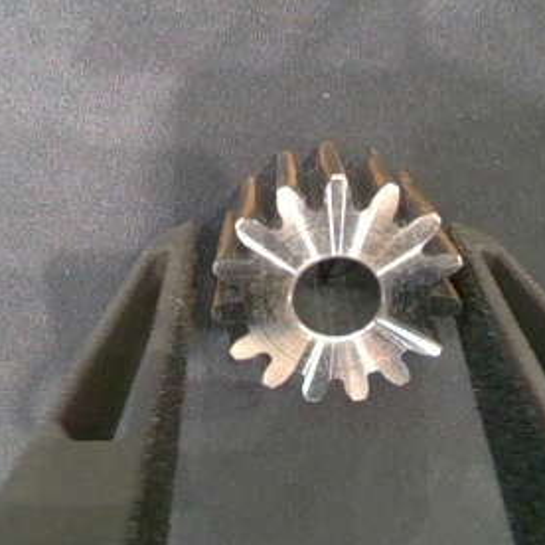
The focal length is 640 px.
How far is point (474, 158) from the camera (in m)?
0.120
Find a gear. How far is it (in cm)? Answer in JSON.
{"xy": [332, 275], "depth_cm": 11.0}
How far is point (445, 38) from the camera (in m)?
0.112
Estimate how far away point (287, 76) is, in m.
0.115
